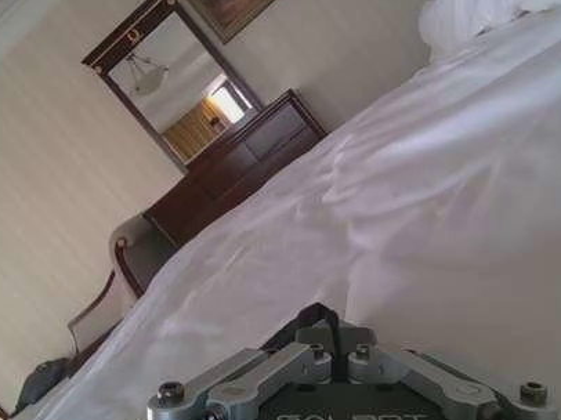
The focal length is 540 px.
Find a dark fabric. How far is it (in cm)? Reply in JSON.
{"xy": [50, 373], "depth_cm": 345.9}
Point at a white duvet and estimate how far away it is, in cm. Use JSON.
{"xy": [535, 212], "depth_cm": 25.1}
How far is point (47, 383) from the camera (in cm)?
343.7
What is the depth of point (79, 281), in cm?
384.0
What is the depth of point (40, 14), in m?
3.465
